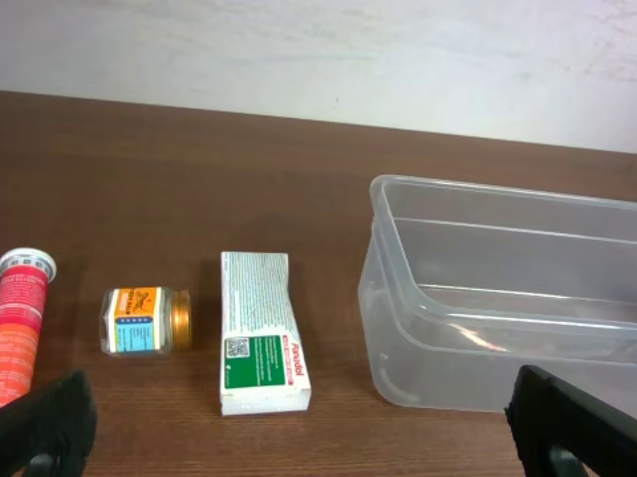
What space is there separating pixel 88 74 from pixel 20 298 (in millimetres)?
390

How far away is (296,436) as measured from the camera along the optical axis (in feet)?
0.815

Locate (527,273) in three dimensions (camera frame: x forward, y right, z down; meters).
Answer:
(0.367, 0.177, 0.030)

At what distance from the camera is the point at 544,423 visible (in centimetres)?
8.4

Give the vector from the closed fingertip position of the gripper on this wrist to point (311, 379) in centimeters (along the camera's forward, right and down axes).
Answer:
(18.5, -0.1, 5.8)

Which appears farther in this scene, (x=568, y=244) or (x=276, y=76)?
(x=276, y=76)

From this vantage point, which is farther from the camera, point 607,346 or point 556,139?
point 556,139

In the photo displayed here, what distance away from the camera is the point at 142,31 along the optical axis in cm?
51.5

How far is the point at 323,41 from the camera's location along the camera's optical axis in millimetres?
551

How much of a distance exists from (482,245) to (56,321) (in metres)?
0.315

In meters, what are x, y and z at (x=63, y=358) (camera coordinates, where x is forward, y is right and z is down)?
(0.261, -0.158, 0.074)

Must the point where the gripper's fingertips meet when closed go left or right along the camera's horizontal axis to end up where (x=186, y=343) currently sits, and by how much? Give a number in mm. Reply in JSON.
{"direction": "left", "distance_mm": 78}

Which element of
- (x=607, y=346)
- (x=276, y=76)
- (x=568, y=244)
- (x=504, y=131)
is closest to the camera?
(x=607, y=346)

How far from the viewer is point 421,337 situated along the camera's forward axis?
8.82 inches

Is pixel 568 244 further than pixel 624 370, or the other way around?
pixel 568 244

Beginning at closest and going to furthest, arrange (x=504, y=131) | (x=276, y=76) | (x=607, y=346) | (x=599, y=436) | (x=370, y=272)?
(x=599, y=436)
(x=607, y=346)
(x=370, y=272)
(x=276, y=76)
(x=504, y=131)

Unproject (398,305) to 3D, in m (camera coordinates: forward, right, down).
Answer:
(0.226, 0.042, 0.035)

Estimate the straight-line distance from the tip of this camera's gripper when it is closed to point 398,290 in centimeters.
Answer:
13.8

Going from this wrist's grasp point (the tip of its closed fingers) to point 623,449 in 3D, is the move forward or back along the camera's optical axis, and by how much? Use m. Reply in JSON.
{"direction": "back", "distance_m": 0.030}

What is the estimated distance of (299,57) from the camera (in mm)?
560

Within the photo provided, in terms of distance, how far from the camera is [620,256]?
0.359 metres

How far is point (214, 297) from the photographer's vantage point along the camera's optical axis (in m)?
0.322

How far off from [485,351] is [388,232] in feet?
0.276

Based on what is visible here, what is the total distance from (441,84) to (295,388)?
0.507 metres

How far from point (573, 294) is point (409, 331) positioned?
242 mm

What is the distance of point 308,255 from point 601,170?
0.520m

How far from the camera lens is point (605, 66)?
24.39 inches
